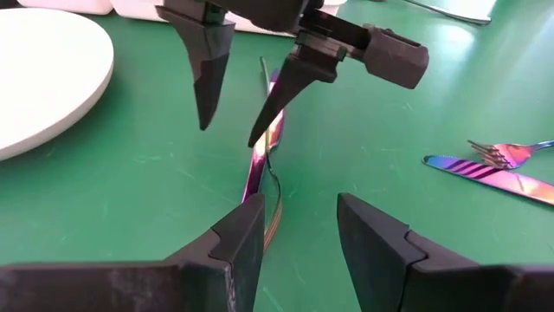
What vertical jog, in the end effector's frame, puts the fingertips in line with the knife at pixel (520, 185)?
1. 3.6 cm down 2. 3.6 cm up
1. 3.6 cm down

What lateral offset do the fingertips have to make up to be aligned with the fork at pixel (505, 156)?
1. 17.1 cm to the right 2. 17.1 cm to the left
1. 17.1 cm to the right

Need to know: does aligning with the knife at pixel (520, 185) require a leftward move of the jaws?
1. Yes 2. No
2. No

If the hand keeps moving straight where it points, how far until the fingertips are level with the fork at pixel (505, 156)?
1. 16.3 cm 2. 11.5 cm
2. 11.5 cm

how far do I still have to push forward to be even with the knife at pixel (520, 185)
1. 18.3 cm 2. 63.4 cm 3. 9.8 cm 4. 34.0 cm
3. 9.8 cm

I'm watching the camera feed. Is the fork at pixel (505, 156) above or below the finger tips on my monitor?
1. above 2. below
1. above

